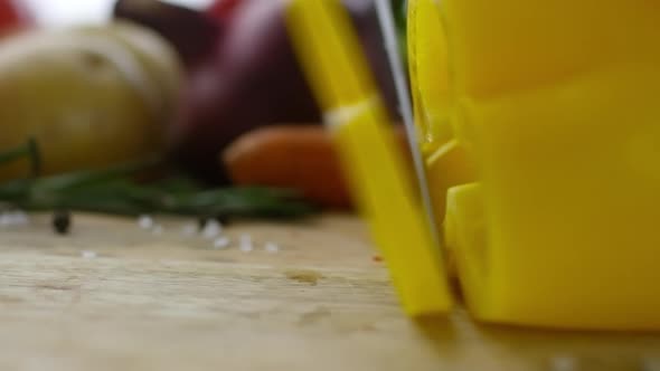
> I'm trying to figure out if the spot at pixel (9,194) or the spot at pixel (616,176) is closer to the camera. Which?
The spot at pixel (616,176)
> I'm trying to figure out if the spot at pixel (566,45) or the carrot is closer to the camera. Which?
The spot at pixel (566,45)
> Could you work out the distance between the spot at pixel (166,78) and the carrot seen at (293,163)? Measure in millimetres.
82 mm
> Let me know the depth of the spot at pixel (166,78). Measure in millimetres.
429 mm
